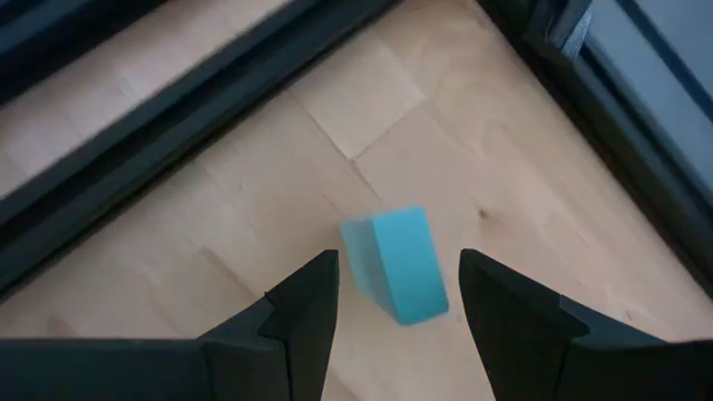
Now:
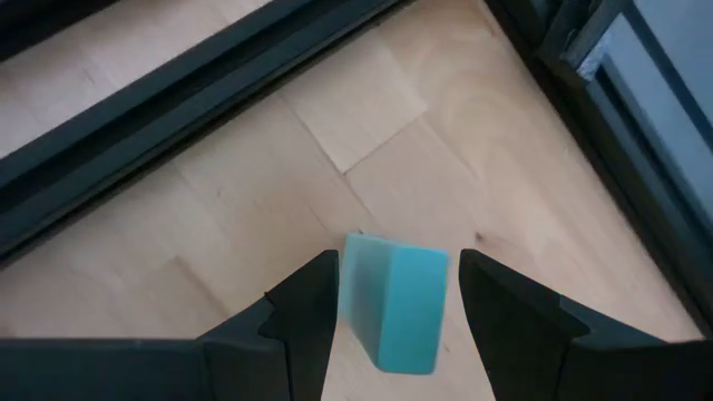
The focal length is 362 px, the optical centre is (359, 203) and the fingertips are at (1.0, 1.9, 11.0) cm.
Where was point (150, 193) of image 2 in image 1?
[178, 191]
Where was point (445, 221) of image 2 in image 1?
[449, 199]
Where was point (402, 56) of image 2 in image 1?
[399, 51]
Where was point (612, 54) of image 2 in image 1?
[594, 32]
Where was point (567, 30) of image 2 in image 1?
[549, 12]
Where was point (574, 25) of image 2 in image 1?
[555, 7]
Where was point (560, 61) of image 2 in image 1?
[546, 44]
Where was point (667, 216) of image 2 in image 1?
[666, 187]
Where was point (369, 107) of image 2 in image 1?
[371, 99]
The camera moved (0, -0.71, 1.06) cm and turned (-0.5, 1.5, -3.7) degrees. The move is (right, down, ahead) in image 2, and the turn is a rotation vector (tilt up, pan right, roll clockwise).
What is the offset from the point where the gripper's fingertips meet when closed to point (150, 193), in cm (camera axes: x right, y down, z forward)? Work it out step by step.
In image 1: (178, 191)
Lens distortion: small
Without the rotation = (178, 191) rotated by (0.5, -1.5, 3.7) degrees = (167, 176)
Parallax in x = 167 - 150 = 17 px
Pixels from centre = 167 - 359 = -192 px
Depth = (focal length × move right - pixels from centre × move ahead) / parallax = (362 × 0 - (-192) × 1.06) / 17 = (0 - (-203.52)) / 17 = 203.52 / 17 = 12.0 cm
Right of the camera = (x - centre x) × depth / focal length = (150 - 359) × 12.0 / 362 = -6.9 cm
Down from the camera = (y - centre y) × depth / focal length = (193 - 203) × 12.0 / 362 = -0.3 cm
Offset = (right, down, depth) - fingertips = (-6.9, -0.3, 12.0) - (1.0, 1.9, 11.0) = (-7.9, -2.2, 1.0) cm
Is that point where the fingertips would close? no
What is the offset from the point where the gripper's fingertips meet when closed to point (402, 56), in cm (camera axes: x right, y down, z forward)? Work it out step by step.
In image 1: (399, 51)
Lens distortion: small
Without the rotation = (399, 51) rotated by (0.5, -1.5, 3.7) degrees = (399, 50)
Parallax in y = 50 - 56 = -6 px, too small to triangulate
Estimated depth ≈ 14.0 cm
Right of the camera = (x - centre x) × depth / focal length = (402 - 359) × 14.0 / 362 = 1.7 cm
Down from the camera = (y - centre y) × depth / focal length = (56 - 203) × 14.0 / 362 = -5.7 cm
Offset = (right, down, depth) - fingertips = (1.7, -5.7, 14.0) - (1.0, 1.9, 11.0) = (0.7, -7.6, 3.0) cm
Is that point where the fingertips would close? no
